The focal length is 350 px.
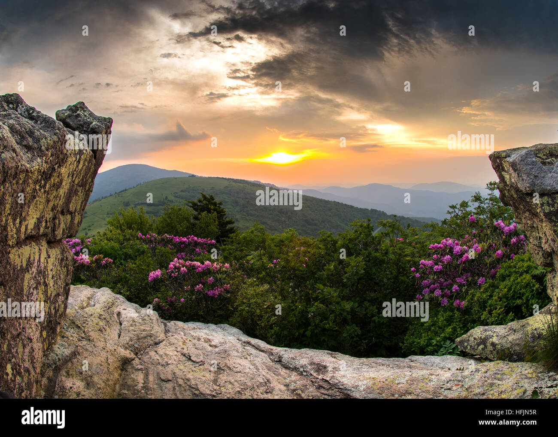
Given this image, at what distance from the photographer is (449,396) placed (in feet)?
10.8

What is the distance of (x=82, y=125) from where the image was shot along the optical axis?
4.29 metres

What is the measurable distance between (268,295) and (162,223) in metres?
13.2

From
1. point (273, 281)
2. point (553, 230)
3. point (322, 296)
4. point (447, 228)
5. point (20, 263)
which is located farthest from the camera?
point (447, 228)

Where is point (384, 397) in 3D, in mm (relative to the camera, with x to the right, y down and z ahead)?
(1015, 1720, 3367)

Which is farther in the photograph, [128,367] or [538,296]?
[538,296]

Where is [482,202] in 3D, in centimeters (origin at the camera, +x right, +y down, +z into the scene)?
(473, -36, 814)

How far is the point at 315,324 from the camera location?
5441 mm

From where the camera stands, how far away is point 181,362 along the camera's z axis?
12.9ft

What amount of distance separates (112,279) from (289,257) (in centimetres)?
420

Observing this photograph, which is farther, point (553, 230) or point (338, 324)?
point (338, 324)

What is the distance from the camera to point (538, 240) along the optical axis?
4.20 metres

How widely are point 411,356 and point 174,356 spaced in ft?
10.2

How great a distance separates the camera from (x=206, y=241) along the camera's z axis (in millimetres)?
10844

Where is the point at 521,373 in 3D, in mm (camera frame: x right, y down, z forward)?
(2389, 1527, 3453)

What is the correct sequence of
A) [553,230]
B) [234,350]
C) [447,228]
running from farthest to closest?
[447,228], [234,350], [553,230]

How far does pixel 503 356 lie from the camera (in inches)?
160

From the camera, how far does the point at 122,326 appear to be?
450 centimetres

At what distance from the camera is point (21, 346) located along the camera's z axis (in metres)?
3.02

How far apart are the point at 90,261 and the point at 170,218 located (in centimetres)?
1033

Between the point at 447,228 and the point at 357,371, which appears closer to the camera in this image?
the point at 357,371

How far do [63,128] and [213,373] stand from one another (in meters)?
2.98
